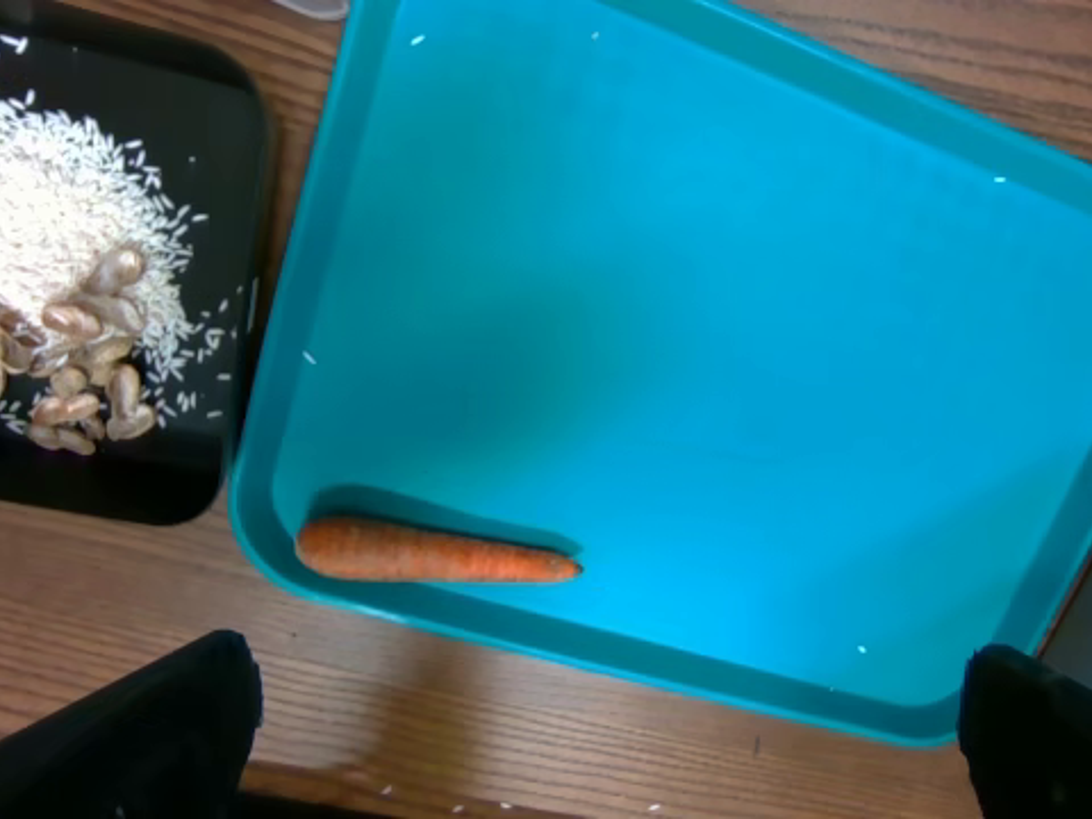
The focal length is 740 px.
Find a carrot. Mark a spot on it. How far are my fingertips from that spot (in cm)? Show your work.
Where the fingertips would meet: at (604, 673), depth ≈ 9.5 cm
Carrot: at (349, 547), depth ≈ 32.7 cm
Ahead = object depth - fingertip depth = 32.7 - 9.5 = 23.2 cm
Right of the fingertips ≈ -11.5 cm
Down from the fingertips ≈ 2.6 cm
Straight-line distance = √(ahead² + right² + down²) = √(23.2² + (-11.5)² + 2.6²) = 26.0 cm
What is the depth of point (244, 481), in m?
0.324
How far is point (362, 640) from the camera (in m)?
0.367
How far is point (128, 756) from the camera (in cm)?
7.1
